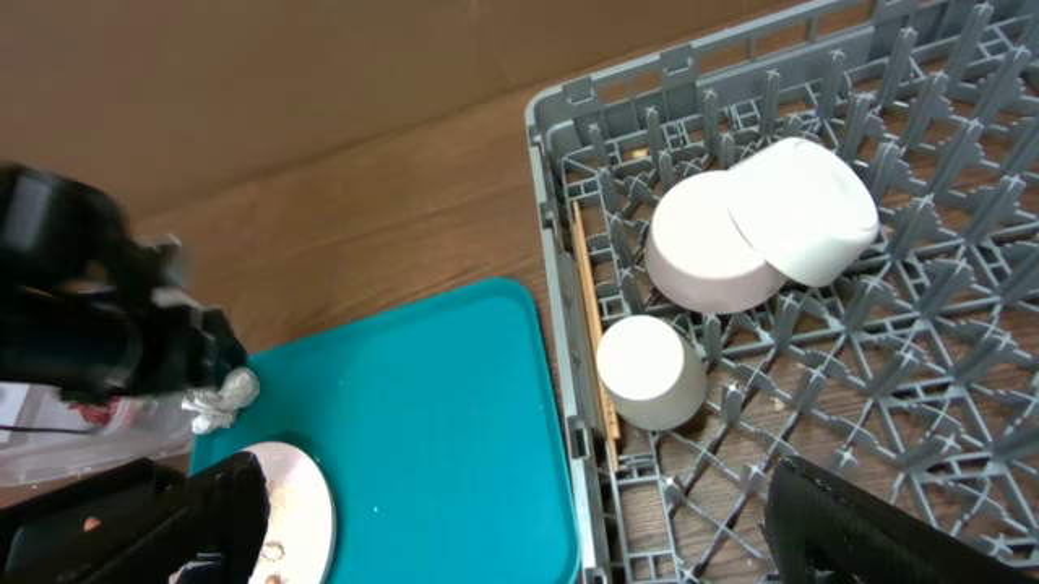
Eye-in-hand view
If the robot shifts sideways to the camera's right, does it go away from or toward the grey dish rack @ <921, 331>?
a: toward
b: away from
a
For an observer way out past the white cup @ <646, 359> and the thin wooden stick @ <578, 224>, facing the camera, which would be the background object, the white cup @ <646, 359> or the thin wooden stick @ <578, 224>?
a: the thin wooden stick
b: the white cup
b
Reading the image from its top edge downward, does the thin wooden stick @ <578, 224> come after the white cup @ <646, 359>?
a: no
b: yes
a
